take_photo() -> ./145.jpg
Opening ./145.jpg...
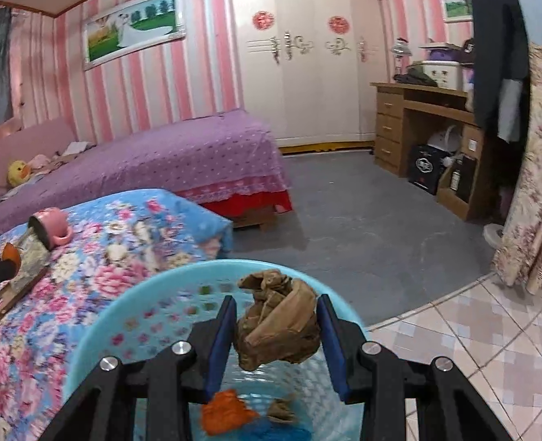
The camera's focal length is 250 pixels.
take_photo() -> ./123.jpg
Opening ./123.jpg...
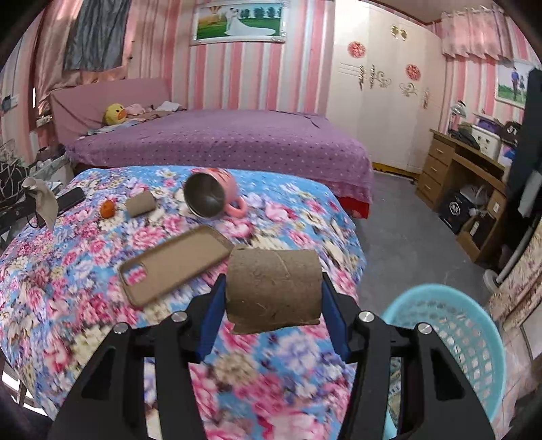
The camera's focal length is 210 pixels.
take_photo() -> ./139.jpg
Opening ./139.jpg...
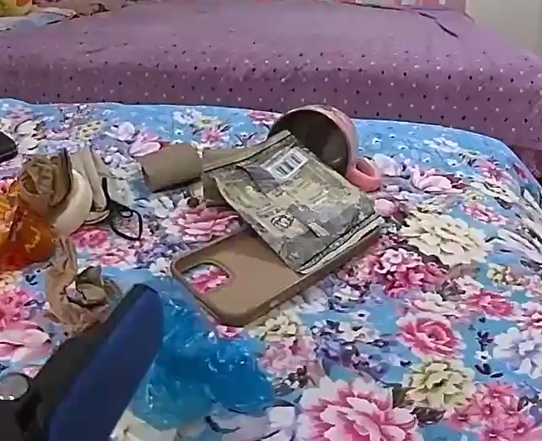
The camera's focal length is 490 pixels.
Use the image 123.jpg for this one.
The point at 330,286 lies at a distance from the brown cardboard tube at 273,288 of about three centimetres.
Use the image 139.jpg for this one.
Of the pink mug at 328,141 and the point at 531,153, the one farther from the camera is the point at 531,153.
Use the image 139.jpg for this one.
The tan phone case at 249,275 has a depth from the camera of thirty-three centimetres.
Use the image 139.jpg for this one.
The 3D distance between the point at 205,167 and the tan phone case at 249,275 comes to twelve centimetres.
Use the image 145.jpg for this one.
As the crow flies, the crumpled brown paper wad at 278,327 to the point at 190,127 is one hundred seventy-two centimetres.
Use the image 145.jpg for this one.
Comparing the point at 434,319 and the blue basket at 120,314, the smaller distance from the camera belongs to the blue basket at 120,314.
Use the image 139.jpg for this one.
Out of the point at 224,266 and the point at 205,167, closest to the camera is the point at 224,266.
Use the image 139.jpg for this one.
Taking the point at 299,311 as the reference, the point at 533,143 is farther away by seventy-two centimetres.
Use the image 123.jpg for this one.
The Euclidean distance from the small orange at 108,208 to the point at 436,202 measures two hundred twenty-two centimetres.
